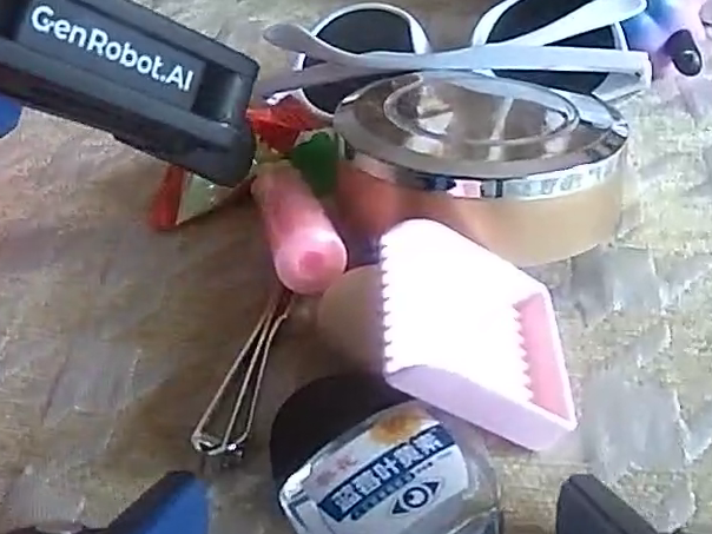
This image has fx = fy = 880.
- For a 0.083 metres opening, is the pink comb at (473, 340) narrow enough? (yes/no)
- yes
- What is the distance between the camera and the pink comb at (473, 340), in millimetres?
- I'd say 174 millimetres.
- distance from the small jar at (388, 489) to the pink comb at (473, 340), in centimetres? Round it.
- Somewhere around 4 centimetres.
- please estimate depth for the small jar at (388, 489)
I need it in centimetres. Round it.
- It's about 16 centimetres away.
